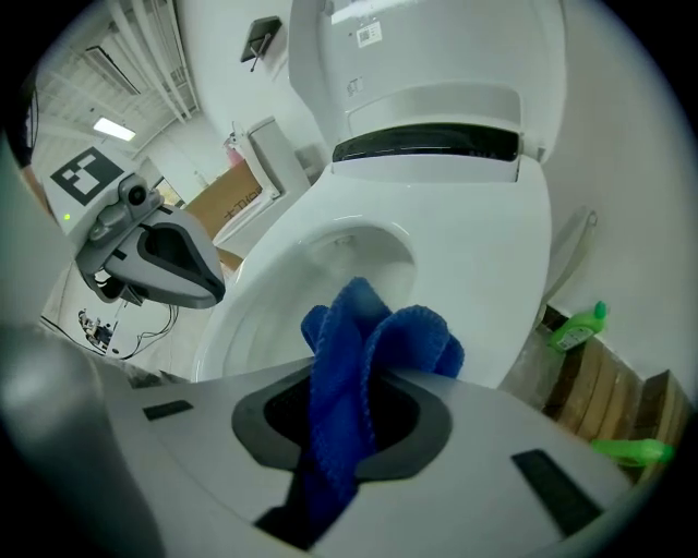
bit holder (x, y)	bit holder not visible
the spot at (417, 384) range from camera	6.5 cm
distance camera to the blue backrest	can't see any blue backrest
